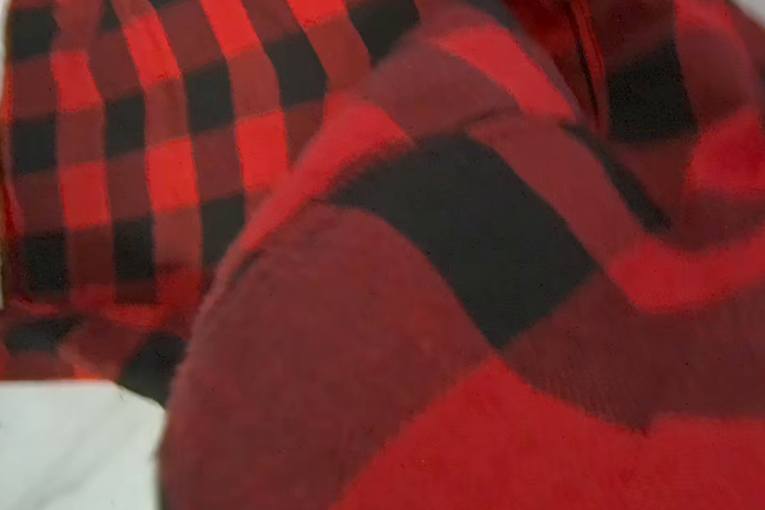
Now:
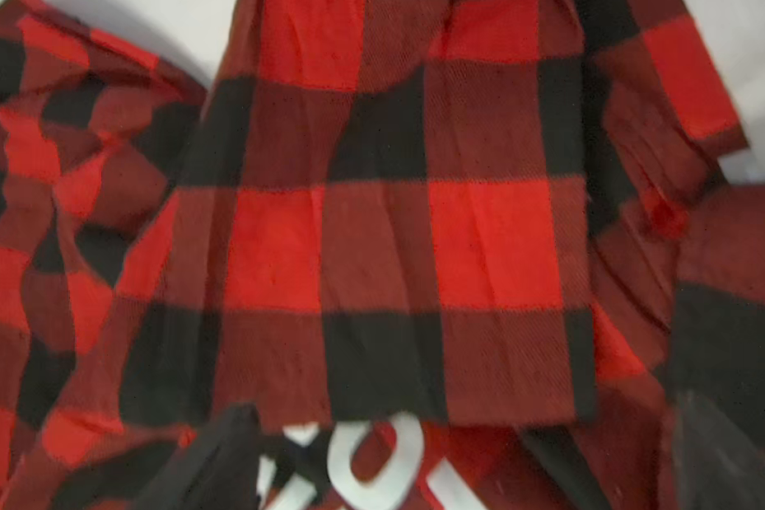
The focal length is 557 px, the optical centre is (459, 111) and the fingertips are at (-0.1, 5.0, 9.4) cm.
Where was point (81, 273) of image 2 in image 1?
[139, 13]
